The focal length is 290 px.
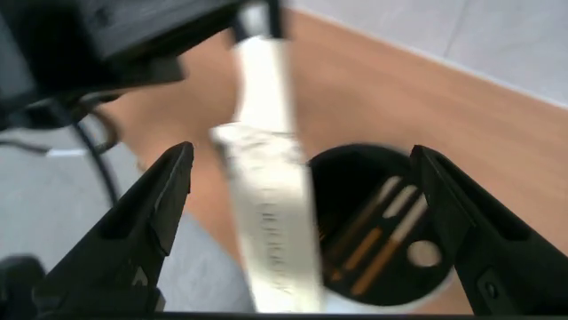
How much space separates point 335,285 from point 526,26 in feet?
1.89

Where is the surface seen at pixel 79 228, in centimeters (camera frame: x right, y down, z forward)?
(-75.0, 25.3, 105.9)

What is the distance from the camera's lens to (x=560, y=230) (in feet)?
1.33

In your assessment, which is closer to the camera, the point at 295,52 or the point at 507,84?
the point at 507,84

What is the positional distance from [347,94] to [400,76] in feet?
0.43

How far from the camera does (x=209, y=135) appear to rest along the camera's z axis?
0.59 metres

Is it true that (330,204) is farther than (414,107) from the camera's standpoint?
No

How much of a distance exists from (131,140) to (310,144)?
376mm

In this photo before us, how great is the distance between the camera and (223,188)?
50.0cm

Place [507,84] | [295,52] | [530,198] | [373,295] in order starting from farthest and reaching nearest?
[295,52] → [507,84] → [530,198] → [373,295]

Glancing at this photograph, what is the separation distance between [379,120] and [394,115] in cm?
3.4

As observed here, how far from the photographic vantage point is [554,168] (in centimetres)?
46.0

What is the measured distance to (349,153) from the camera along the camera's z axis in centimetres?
26.8

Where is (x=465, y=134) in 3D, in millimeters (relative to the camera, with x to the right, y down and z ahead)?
(332, -45, 523)

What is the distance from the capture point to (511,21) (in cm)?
50.8

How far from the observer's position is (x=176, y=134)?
1.987 feet

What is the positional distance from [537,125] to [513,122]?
3.7cm

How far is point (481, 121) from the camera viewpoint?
1.762 ft

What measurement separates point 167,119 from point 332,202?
0.51m

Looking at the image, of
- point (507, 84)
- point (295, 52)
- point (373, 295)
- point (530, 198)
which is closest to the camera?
point (373, 295)

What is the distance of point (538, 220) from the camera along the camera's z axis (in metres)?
0.42

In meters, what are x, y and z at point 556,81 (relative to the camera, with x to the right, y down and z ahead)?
(0.490, -0.140, 0.515)

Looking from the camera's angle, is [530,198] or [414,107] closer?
[530,198]
